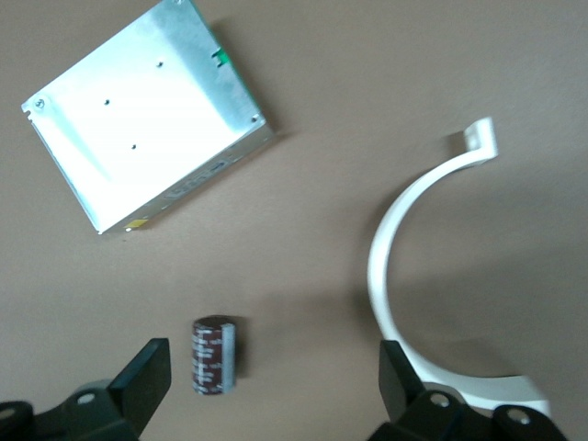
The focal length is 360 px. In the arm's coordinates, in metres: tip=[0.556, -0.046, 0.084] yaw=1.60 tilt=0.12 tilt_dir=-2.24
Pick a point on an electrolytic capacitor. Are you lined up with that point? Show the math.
Electrolytic capacitor: pixel (213, 333)
Spot straight below the gripper: (295, 309)
Gap right in the picture ≈ -0.051 m
Gap up in the picture ≈ -0.010 m
Picture right, in the arm's axes = (cos(yaw), sin(yaw)) = (cos(1.60), sin(1.60)) = (-0.029, 1.000)
Picture up, in the arm's axes = (-sin(yaw), cos(yaw)) = (-1.000, -0.029)
Move = gap right · picture right + gap up · picture up = -0.051 · (-0.029, 1.000) + (-0.010) · (-1.000, -0.029) = (0.011, -0.051) m
Goal = tip + move = (0.556, -0.046) + (0.011, -0.051) = (0.567, -0.097) m
Distance to move = √(0.011² + (-0.051)²) = 0.052 m
Lined up (within 0.02 m)? 0.052 ≥ 0.02, so no
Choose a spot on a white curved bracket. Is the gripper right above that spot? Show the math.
White curved bracket: pixel (482, 392)
Spot straight below the gripper: (295, 309)
Gap right in the picture ≈ 0.123 m
Gap up in the picture ≈ -0.050 m
Picture right, in the arm's axes = (cos(yaw), sin(yaw)) = (cos(1.60), sin(1.60)) = (-0.029, 1.000)
Picture up, in the arm's axes = (-sin(yaw), cos(yaw)) = (-1.000, -0.029)
Move = gap right · picture right + gap up · picture up = 0.123 · (-0.029, 1.000) + (-0.050) · (-1.000, -0.029) = (0.046, 0.124) m
Goal = tip + move = (0.556, -0.046) + (0.046, 0.124) = (0.602, 0.078) m
Distance to move = √(0.046² + 0.124²) = 0.132 m
Lined up (within 0.02 m)? 0.132 ≥ 0.02, so no
